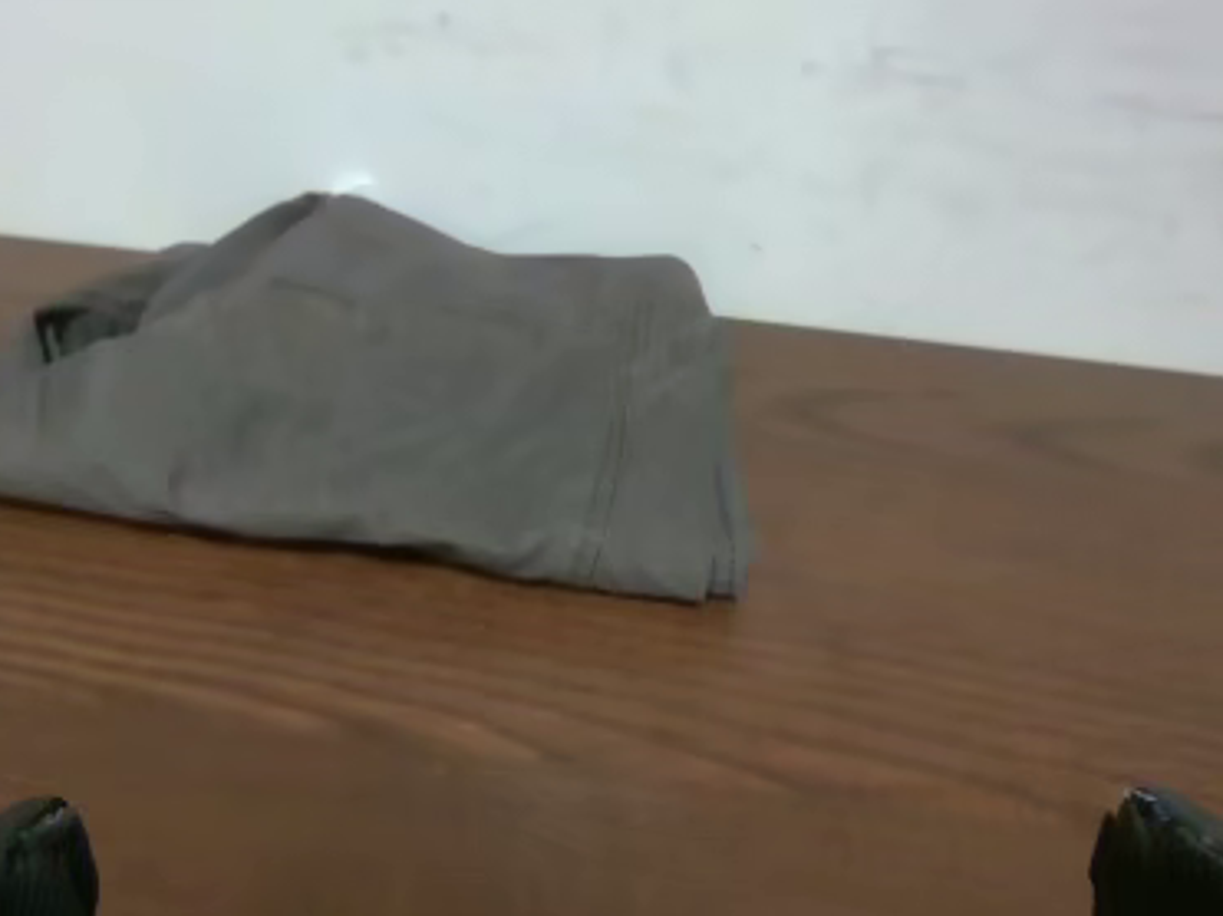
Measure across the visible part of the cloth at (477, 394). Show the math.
Real size: about 29.4 cm
Endpoints: (25, 325), (729, 433)
Size in the image = sqrt((729 - 25)^2 + (433 - 325)^2) = 712 px
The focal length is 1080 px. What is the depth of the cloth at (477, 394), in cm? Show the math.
Depth = focal length * real size / size in the image = 1080 * 29.4 / 712 = 44.6 cm
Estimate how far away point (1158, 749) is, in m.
0.343
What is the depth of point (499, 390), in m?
0.456
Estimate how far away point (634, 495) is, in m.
0.401
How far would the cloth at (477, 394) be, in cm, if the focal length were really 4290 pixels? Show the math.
Depth = focal length * real size / size in the image = 4290 * 29.4 / 712 = 177.1 cm
